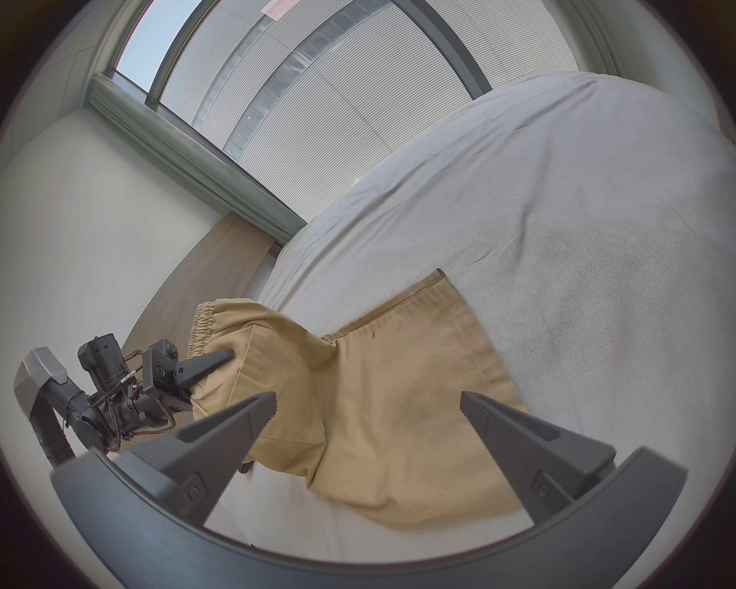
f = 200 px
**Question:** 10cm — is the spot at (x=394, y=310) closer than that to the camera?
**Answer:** no

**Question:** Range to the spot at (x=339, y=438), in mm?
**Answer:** About 234mm from the camera.

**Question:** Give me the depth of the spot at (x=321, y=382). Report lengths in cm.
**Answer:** Close to 31.4cm.

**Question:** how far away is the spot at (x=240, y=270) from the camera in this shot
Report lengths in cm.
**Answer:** 108.1cm, roughly.

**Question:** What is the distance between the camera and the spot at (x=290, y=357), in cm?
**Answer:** 24.9cm, roughly.

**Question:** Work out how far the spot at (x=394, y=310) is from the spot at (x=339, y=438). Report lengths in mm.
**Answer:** Somewhere around 199mm.

